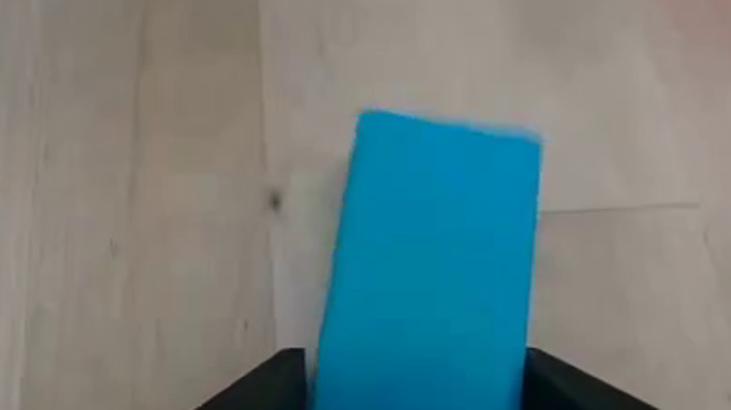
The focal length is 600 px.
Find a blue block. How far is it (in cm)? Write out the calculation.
Pixel: (425, 286)
Endpoints: (329, 280), (529, 310)
Span in pixels = √((529 − 329)² + (310 − 280)²) = 202 px
Actual span ≈ 3.3 cm
Distance from the camera = focal length × actual span ÷ span in pixels = 600 × 3.3 ÷ 202 = 9.8 cm
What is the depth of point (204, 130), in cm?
12.5
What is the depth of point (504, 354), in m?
0.096
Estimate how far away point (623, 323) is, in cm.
11.8
